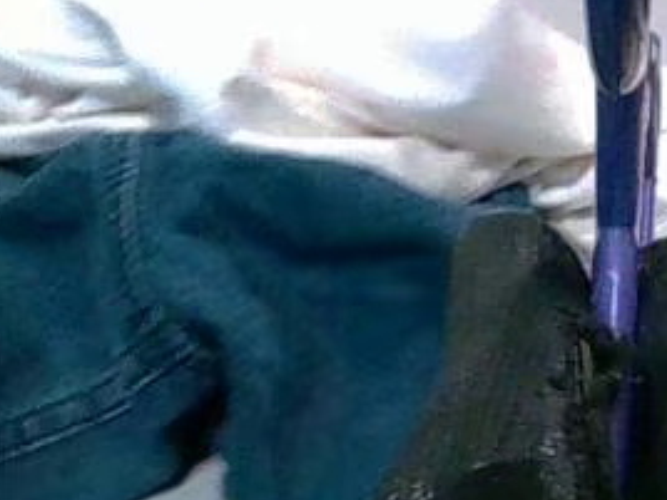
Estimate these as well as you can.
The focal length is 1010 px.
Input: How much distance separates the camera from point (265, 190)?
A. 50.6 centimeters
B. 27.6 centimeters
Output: B. 27.6 centimeters
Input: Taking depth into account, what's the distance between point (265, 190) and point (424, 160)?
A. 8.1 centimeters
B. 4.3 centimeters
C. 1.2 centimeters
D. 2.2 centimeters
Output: A. 8.1 centimeters
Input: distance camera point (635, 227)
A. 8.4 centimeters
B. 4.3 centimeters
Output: A. 8.4 centimeters
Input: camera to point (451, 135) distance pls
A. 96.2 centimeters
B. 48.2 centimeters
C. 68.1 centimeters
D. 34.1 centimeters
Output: D. 34.1 centimeters
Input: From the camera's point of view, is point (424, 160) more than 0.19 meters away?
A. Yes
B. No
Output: A. Yes
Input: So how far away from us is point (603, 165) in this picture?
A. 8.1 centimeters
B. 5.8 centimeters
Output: A. 8.1 centimeters
